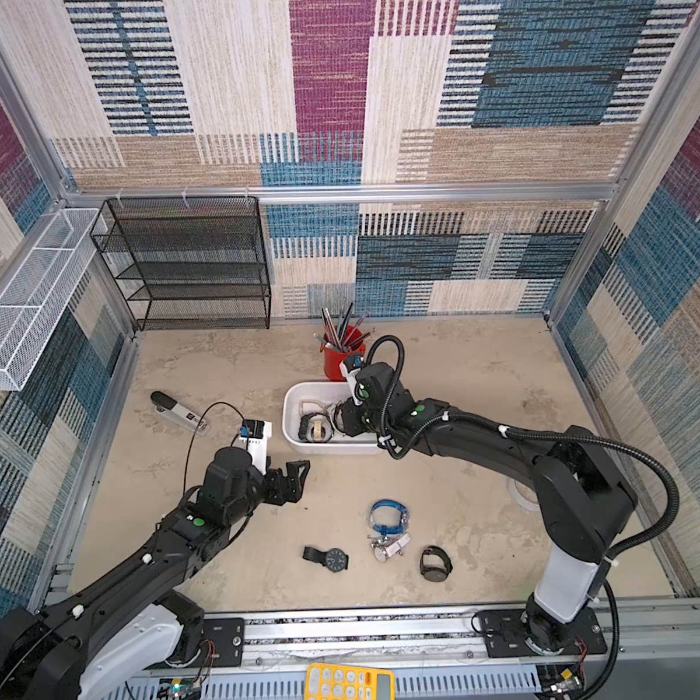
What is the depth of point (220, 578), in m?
0.819
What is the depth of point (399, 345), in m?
0.736
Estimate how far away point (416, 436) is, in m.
0.641
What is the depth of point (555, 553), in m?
0.567
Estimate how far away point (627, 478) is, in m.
0.984
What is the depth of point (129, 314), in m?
1.051
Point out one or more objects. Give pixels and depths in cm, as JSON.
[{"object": "dark brown round watch", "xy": [434, 573], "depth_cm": 79.7}, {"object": "black flat analog watch", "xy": [335, 559], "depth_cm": 82.9}, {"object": "silver metal watch", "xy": [384, 548], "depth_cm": 81.6}]
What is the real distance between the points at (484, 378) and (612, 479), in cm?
62.3
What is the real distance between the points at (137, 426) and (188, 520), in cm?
48.3
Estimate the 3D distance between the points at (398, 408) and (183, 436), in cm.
54.0
